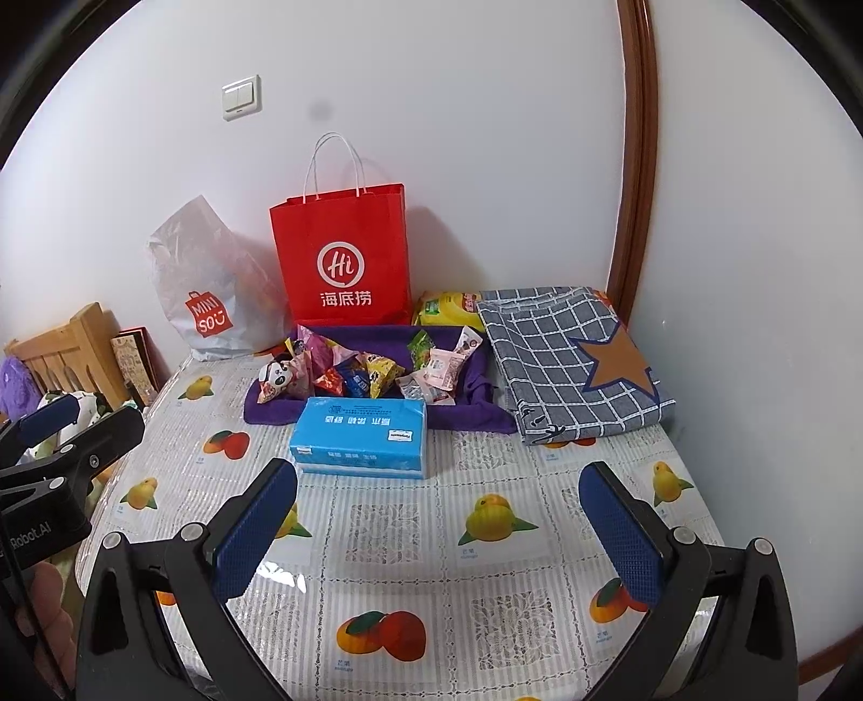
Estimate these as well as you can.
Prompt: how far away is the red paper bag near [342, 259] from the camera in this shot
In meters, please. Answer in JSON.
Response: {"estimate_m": 0.524}

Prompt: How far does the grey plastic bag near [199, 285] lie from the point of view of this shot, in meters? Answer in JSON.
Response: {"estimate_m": 0.463}

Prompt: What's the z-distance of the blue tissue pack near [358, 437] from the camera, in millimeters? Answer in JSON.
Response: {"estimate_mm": 357}

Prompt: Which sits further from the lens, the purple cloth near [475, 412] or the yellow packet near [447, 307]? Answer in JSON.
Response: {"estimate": "yellow packet"}

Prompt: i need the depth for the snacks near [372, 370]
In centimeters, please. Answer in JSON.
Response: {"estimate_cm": 48.3}

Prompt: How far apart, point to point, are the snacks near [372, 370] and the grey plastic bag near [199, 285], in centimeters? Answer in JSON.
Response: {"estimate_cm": 36.0}

